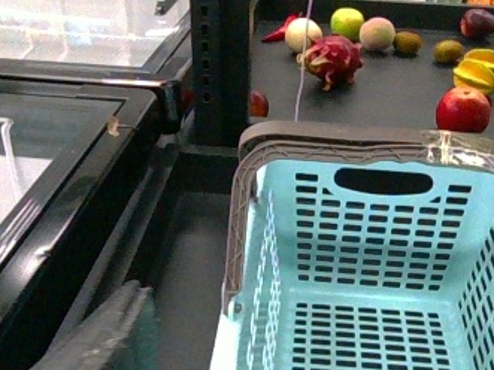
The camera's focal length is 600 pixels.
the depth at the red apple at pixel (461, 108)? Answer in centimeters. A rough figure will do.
107 cm
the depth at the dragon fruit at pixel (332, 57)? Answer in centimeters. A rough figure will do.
121 cm
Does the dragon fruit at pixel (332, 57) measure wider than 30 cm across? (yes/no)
No
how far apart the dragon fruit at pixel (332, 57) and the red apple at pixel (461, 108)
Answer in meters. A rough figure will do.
0.28 m
